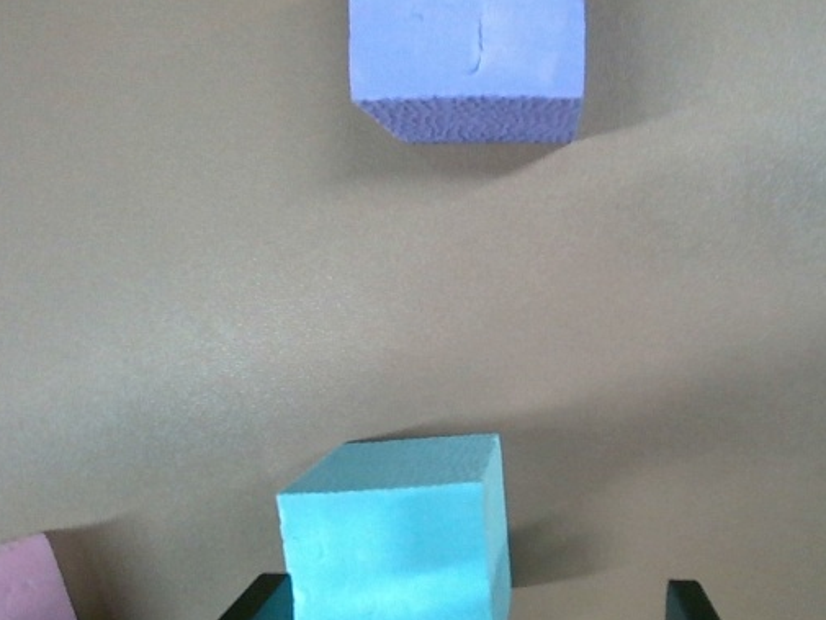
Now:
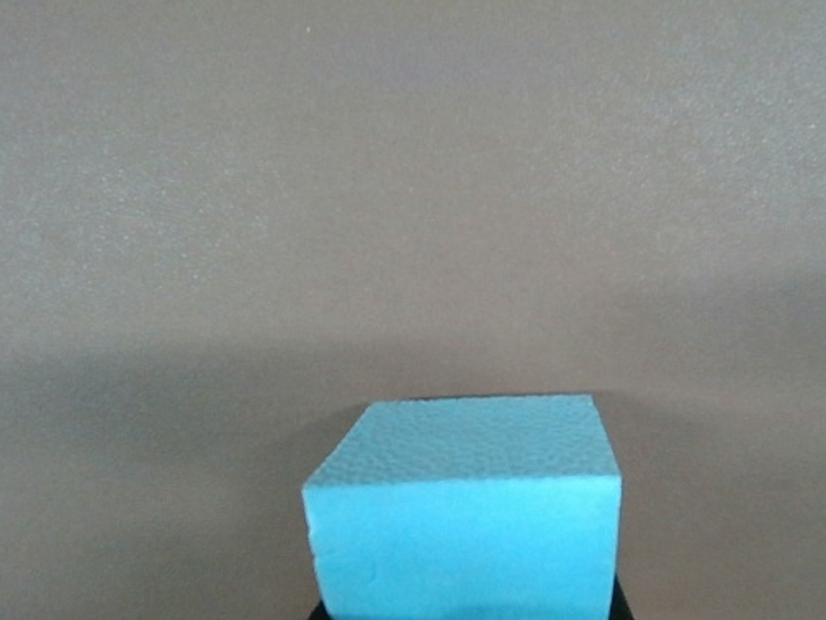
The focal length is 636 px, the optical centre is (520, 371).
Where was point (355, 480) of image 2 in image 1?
moved
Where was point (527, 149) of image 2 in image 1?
out of view
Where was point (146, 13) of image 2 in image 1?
out of view
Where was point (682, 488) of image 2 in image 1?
out of view
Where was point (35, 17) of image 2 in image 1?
out of view
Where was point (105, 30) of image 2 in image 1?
out of view
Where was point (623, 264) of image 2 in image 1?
out of view
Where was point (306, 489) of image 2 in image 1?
moved
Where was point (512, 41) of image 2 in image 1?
out of view
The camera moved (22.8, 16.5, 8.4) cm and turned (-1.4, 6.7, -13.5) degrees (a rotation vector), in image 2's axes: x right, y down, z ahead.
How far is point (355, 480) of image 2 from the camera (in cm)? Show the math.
Match in image 1: it moved, so can't triangulate
Depth by eye ≈ 12.1 cm
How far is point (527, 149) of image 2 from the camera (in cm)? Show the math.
Match in image 1: out of view, so can't triangulate
Depth by eye ≈ 17.0 cm
